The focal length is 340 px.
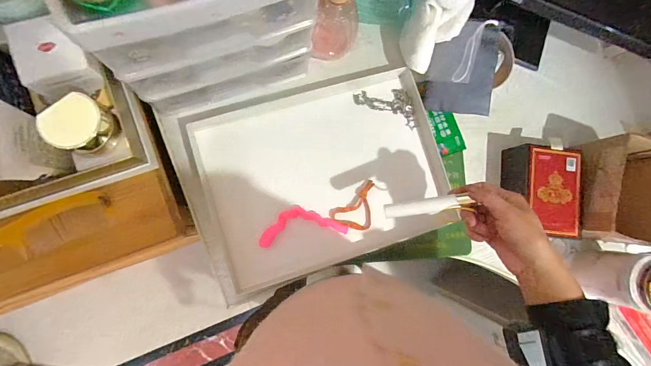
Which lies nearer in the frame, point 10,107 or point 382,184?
point 10,107

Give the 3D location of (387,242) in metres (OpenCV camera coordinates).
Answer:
(0.091, 0.088, 0.495)

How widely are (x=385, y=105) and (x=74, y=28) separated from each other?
15.64 inches

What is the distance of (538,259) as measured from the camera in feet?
1.136

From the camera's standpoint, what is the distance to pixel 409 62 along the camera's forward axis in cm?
51.9

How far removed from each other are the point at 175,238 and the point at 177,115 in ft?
0.614

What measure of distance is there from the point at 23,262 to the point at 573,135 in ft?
2.698

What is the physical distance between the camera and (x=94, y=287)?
1171mm

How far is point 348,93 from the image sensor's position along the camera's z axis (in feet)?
1.737

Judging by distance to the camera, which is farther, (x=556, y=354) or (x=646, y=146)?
(x=646, y=146)

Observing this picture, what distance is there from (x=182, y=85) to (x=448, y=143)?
406mm

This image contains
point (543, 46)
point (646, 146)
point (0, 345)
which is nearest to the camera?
point (646, 146)

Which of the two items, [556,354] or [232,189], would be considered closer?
[556,354]

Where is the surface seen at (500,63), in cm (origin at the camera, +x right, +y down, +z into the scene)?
(27.2, -18.6, 52.2)

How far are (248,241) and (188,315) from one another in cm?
90.7

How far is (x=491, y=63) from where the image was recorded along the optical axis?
0.489m

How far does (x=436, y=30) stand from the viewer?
487 millimetres

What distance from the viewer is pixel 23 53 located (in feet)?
1.048

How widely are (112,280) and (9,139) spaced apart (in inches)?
42.09

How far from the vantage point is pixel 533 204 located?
0.500m

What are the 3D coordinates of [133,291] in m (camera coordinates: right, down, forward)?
(-0.683, 0.389, 1.199)

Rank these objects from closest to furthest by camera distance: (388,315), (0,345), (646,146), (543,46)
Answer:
1. (388,315)
2. (646,146)
3. (543,46)
4. (0,345)

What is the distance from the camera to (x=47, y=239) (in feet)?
1.322
